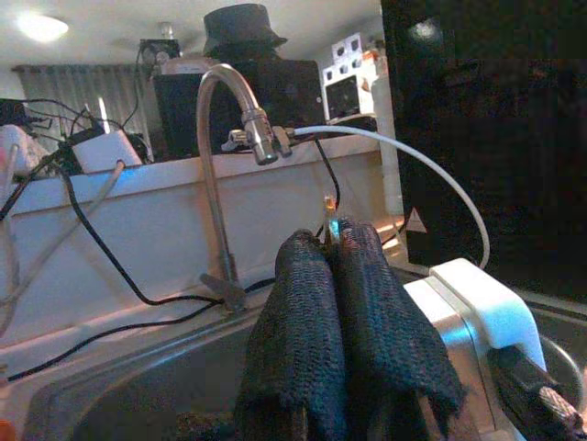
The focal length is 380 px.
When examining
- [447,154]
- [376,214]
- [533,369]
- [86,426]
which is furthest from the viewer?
[376,214]

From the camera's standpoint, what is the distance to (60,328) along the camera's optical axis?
47.4 centimetres

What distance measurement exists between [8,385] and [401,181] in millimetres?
586

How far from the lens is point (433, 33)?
0.47m

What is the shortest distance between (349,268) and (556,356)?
385 millimetres

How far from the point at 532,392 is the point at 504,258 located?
44.3 centimetres

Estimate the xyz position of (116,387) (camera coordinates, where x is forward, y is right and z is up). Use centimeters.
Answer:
(41.0, -20.0, -18.3)

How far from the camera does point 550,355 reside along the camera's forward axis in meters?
0.36

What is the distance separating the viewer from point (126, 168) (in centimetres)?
46.5

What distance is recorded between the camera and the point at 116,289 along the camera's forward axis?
1.645ft

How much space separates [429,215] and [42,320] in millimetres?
550

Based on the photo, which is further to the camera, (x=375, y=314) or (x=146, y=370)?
(x=146, y=370)

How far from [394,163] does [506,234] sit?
0.20 m

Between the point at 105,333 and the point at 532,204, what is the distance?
565 millimetres

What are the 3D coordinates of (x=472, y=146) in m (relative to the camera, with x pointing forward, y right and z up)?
(0.470, 0.230, 0.100)

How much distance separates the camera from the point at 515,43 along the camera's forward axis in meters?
0.40

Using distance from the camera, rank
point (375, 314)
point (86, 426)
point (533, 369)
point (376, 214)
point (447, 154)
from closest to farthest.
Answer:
point (375, 314)
point (533, 369)
point (86, 426)
point (447, 154)
point (376, 214)

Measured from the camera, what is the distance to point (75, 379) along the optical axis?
1.378 feet

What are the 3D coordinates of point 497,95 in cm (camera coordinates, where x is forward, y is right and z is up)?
(42.7, 24.0, 15.2)

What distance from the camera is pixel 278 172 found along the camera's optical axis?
611 mm

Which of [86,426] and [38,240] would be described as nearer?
[86,426]

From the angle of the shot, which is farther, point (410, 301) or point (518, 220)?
point (518, 220)

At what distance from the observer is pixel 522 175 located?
0.43 metres
